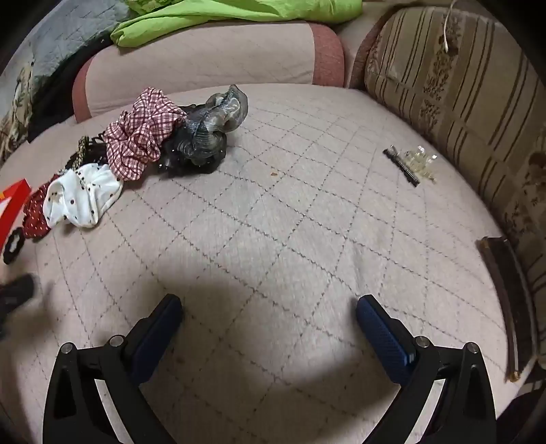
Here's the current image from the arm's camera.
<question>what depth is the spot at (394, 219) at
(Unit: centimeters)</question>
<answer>Roughly 11.9 cm.</answer>
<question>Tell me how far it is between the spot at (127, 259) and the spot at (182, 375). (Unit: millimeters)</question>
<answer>Roughly 82 mm.</answer>
